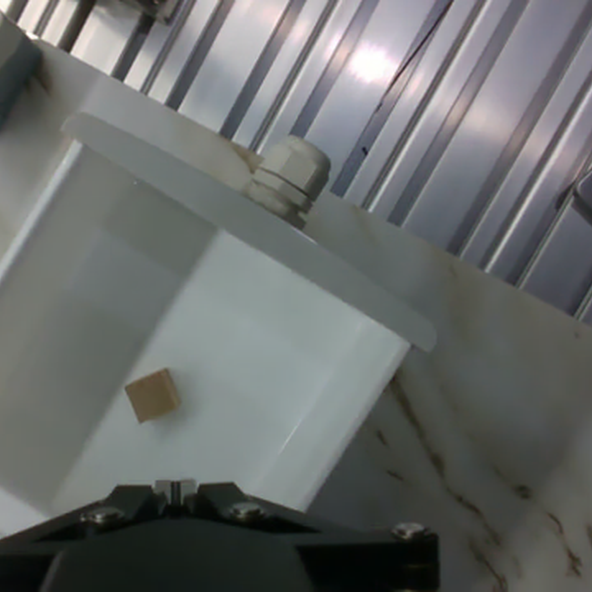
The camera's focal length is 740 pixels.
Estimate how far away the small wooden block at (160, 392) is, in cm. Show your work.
Physical size: about 2.2 cm
Edge pixels: (133, 404), (175, 387)
Apparent size = sqrt((175 - 133)^2 + (404 - 387)^2) = 45 px
Depth = focal length * physical size / apparent size = 740 * 2.2 / 45 = 36.2 cm
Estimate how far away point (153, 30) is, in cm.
47.5
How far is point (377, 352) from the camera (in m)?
0.301
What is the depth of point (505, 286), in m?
0.455
